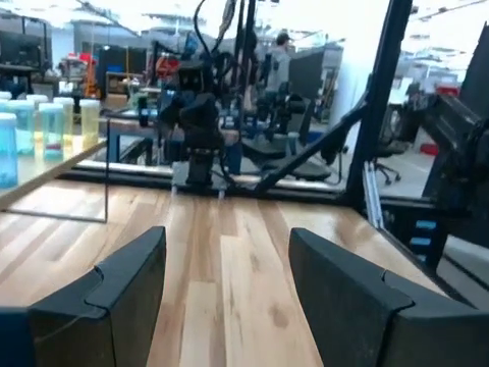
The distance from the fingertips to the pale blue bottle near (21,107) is 14.1 inches.
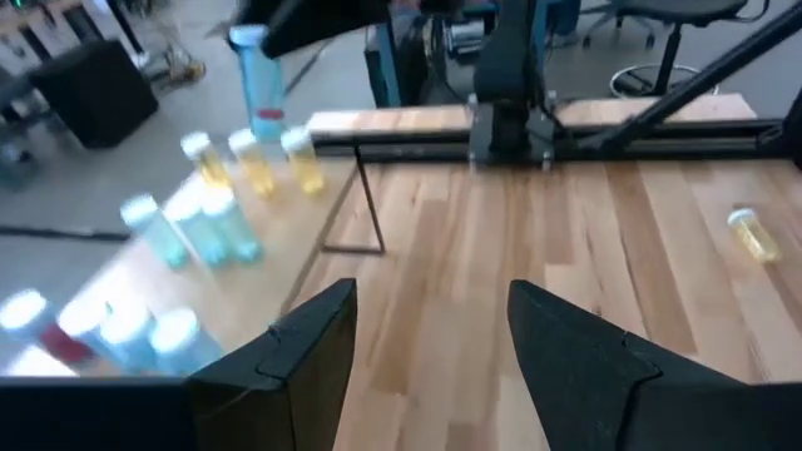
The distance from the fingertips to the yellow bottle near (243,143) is 12.7 inches.
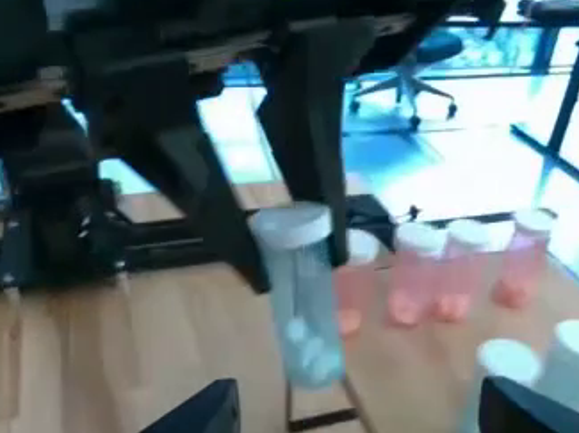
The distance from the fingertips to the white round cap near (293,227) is 3.5 inches.
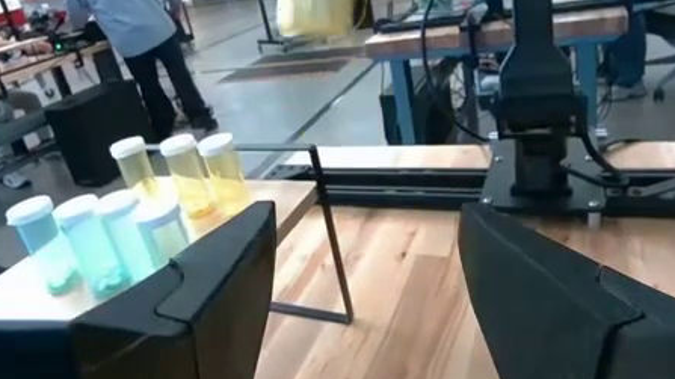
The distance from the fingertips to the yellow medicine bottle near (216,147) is 10.1 inches.
